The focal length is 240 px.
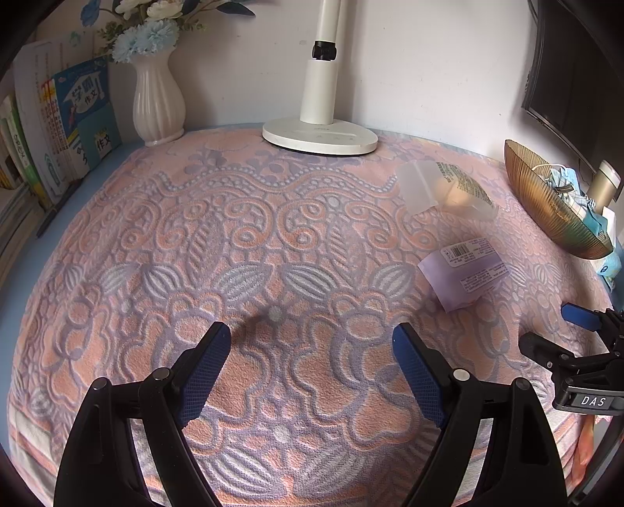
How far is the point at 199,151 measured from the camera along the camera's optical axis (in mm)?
250

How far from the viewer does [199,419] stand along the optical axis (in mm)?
90

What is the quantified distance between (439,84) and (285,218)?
413 millimetres

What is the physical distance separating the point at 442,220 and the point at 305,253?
14.0cm

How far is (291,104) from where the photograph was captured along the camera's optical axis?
0.351 metres

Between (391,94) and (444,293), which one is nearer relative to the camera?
(444,293)

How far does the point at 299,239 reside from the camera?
17.3 cm

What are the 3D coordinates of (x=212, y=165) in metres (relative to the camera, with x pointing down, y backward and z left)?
(-0.103, -0.231, 0.105)

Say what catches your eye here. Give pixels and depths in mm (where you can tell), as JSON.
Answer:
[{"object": "gold bowl", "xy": [546, 199]}, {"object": "bun wrapper", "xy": [449, 189], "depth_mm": 190}]

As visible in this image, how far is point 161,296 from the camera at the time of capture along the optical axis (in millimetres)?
131

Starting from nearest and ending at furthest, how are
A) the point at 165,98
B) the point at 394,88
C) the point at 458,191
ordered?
the point at 458,191
the point at 165,98
the point at 394,88

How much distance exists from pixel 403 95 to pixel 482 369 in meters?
0.434

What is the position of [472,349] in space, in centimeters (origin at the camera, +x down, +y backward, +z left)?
(5.8, -12.3, -10.6)

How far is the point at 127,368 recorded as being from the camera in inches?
3.80

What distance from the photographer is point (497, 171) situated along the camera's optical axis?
1.051 feet

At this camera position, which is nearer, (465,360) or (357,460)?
(357,460)

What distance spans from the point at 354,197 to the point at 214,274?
139mm

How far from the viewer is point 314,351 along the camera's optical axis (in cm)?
12.1
